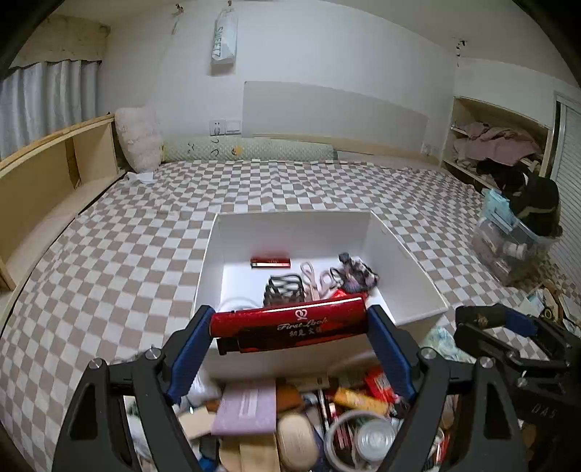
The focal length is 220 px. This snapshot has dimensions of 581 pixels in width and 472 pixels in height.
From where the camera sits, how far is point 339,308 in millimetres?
108

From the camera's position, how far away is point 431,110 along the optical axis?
1052mm

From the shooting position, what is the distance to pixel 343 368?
0.817 feet

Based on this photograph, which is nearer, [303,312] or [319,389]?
[303,312]

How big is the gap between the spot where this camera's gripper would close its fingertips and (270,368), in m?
0.137

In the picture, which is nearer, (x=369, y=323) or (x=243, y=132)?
(x=369, y=323)

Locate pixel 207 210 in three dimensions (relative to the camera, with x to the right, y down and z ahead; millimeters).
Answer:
(-233, -112, 610)

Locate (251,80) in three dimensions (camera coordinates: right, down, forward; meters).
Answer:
(-0.188, -0.853, 0.883)

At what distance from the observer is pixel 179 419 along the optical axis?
0.582 feet

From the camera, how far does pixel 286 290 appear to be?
34.5 cm

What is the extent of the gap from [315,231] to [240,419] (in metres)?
0.351

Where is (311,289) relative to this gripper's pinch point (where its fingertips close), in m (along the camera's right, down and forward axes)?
(0.038, 0.032, 0.229)

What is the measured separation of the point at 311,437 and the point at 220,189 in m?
0.745

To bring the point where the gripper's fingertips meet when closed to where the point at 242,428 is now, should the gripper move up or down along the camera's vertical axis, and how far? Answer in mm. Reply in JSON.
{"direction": "down", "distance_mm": 138}

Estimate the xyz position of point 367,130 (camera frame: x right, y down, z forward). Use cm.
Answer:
(46.9, -70.5, 113.3)

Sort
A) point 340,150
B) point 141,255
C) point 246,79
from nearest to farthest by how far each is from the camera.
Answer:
point 141,255 → point 246,79 → point 340,150

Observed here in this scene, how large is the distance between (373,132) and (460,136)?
762 millimetres

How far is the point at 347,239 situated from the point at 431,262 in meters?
0.254

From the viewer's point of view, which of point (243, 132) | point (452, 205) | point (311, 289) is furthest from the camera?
point (243, 132)

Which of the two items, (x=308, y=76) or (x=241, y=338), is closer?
(x=241, y=338)

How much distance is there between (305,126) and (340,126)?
0.205 meters

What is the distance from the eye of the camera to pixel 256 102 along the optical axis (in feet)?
3.166

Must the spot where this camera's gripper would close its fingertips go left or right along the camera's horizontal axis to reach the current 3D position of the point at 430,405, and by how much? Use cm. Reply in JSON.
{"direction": "right", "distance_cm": 4.3}

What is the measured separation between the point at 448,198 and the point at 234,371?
1.112 meters

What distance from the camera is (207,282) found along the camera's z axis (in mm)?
295

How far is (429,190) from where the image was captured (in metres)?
0.900

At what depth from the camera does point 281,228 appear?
423 mm
